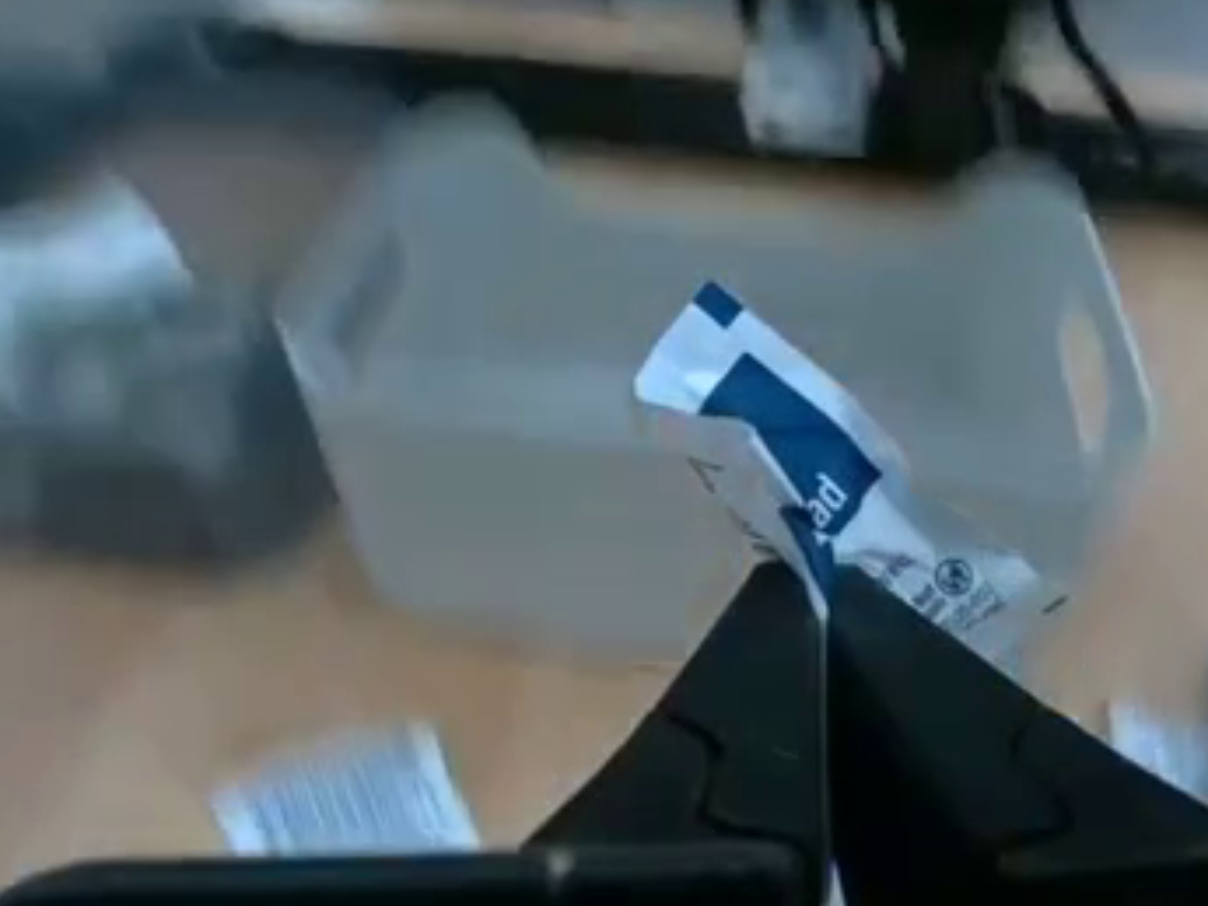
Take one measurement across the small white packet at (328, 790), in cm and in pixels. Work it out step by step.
Real span ≈ 5.4 cm
Opposite edges: (214, 794), (456, 787)
Apparent span = √((456 - 214)² + (794 - 787)²) = 242 px
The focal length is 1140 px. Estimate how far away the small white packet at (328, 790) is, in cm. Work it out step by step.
Depth = focal length · real span / apparent span = 1140 · 5.4 / 242 = 25.4 cm
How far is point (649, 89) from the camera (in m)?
0.536
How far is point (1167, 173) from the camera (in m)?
0.480
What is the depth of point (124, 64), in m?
0.522
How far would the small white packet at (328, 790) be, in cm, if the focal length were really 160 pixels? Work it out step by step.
Depth = focal length · real span / apparent span = 160 · 5.4 / 242 = 3.6 cm
